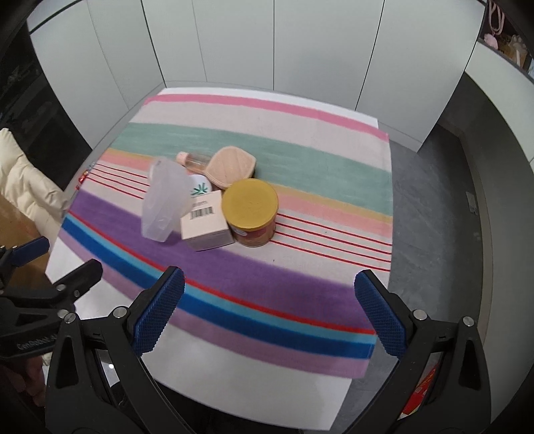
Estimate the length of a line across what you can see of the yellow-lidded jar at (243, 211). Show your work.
True span ≈ 5.4 cm
Edges: (222, 208), (275, 216)
Span in the image = √((275 - 222)² + (216 - 208)²) = 54 px
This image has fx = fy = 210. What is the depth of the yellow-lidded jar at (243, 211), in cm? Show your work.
Depth = focal length × true span / span in the image = 210 × 5.4 / 54 = 21.0 cm
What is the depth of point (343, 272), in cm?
22.9
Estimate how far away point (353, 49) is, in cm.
65.5
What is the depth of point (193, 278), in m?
0.227
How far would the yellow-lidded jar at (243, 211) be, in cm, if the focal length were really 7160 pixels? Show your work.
Depth = focal length × true span / span in the image = 7160 × 5.4 / 54 = 716.0 cm
